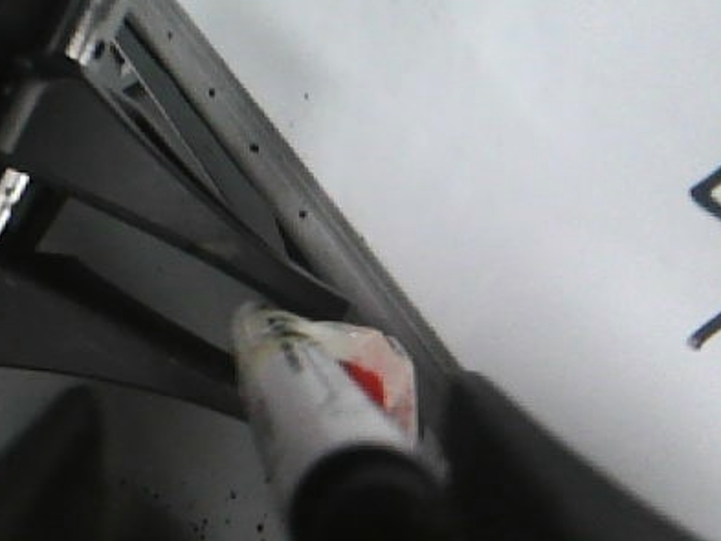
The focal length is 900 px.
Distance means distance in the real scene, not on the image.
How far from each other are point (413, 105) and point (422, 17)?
0.027m

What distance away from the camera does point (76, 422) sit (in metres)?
0.097

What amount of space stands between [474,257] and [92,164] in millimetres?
132

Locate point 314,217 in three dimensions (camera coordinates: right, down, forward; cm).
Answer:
(-1.5, -1.8, 30.1)

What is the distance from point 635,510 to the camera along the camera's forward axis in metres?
0.085

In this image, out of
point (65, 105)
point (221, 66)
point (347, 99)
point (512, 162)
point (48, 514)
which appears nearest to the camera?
point (48, 514)

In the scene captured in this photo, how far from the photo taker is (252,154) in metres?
0.315

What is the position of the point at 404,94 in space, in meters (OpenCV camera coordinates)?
(0.014, -0.055, 0.278)

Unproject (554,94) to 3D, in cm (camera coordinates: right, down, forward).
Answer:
(5.3, -4.8, 24.8)

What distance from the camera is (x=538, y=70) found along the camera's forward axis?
0.821 ft

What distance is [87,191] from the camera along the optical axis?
0.168m

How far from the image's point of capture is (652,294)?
0.238m

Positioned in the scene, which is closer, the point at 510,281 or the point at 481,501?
the point at 481,501

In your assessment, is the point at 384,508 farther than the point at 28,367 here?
No

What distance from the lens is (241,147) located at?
0.317m

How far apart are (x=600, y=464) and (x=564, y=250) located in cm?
5.7

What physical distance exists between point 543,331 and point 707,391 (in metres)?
0.043

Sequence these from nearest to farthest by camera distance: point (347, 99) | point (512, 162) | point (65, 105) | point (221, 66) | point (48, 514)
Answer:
point (48, 514)
point (65, 105)
point (512, 162)
point (347, 99)
point (221, 66)

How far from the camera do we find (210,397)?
0.171 meters

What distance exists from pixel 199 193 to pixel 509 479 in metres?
0.099

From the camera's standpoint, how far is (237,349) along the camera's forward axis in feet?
0.513

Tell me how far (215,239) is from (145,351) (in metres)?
0.025

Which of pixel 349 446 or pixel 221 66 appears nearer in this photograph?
pixel 349 446
